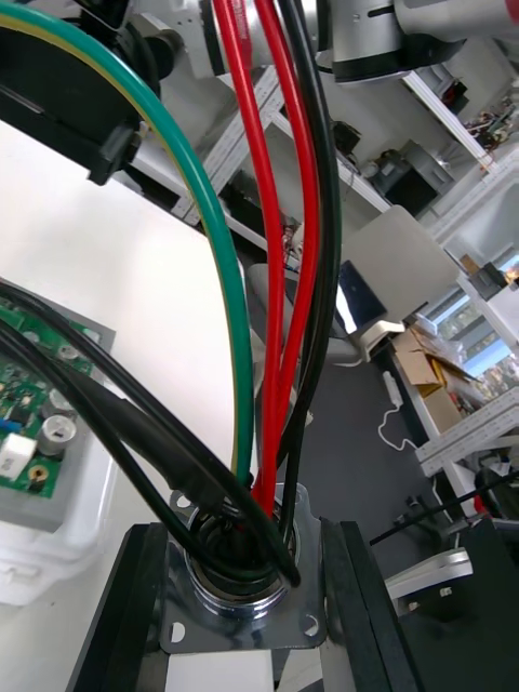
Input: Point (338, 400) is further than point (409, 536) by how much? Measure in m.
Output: 0.53 meters
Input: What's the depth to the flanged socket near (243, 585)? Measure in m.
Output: 0.09 meters
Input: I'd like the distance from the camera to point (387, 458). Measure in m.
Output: 2.23 meters
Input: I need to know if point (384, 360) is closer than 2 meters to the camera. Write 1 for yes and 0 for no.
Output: 0
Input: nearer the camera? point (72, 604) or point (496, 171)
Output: point (72, 604)
